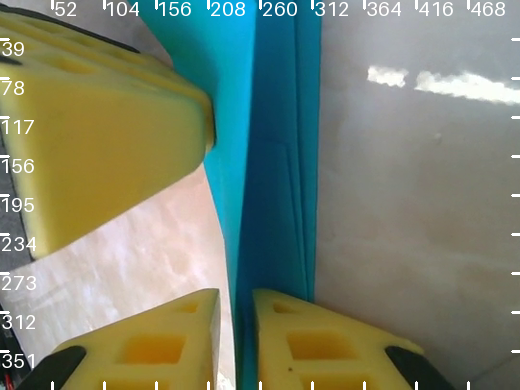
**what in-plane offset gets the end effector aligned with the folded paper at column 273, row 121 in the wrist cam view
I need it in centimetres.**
right 0.7 cm / up 4.8 cm

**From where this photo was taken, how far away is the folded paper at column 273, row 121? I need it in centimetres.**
7.4 cm

